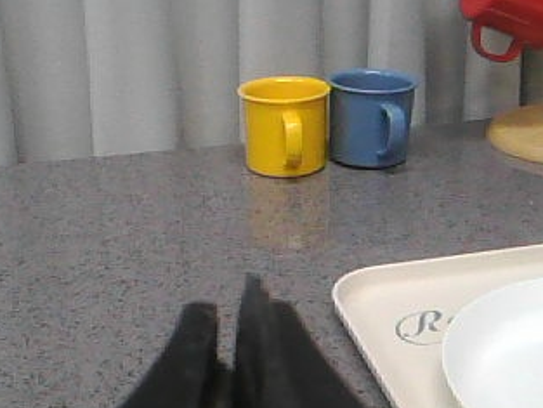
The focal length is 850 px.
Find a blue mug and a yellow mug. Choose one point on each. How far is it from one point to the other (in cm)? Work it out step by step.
Blue mug: at (370, 101), depth ≈ 68.0 cm
Yellow mug: at (285, 106), depth ≈ 66.4 cm
Difference in the image plane ≈ 6.9 cm
Depth difference = 68.0 - 66.4 = 1.6 cm
Straight-line distance = √(difference in the image plane² + depth difference²) = √(6.9² + 1.6²) = 7.1 cm
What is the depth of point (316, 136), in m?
0.689
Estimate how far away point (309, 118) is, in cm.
67.8
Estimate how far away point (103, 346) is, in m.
0.461
